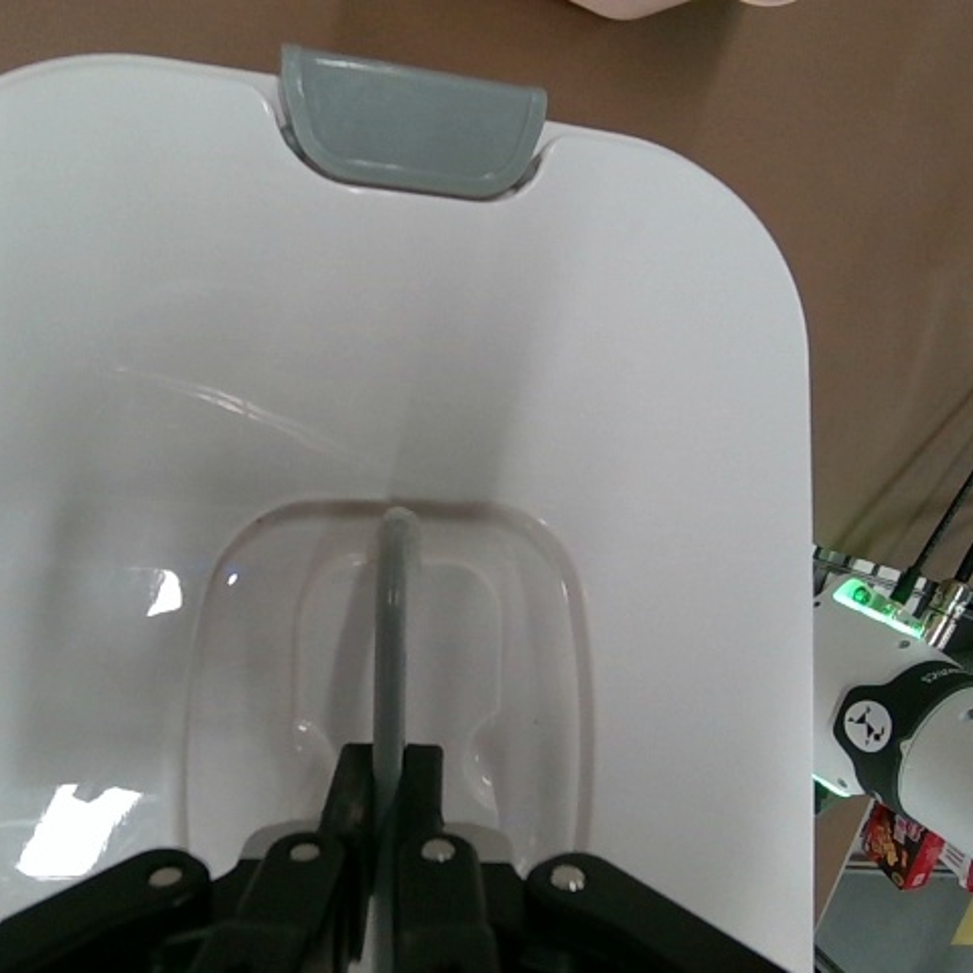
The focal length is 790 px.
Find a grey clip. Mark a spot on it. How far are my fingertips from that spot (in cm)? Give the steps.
Where the fingertips would meet: at (388, 792), depth ≈ 16.4 cm
Grey clip: at (414, 122), depth ≈ 16.8 cm
Ahead = object depth − fingertip depth = 16.8 − 16.4 = 0.4 cm
Right of the fingertips ≈ 0.5 cm
Down from the fingertips ≈ -14.2 cm
Straight-line distance = √(ahead² + right² + down²) = √(0.4² + 0.5² + (-14.2)²) = 14.2 cm
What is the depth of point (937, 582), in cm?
70.6
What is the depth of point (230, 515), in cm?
19.0
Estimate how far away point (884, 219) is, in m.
0.619
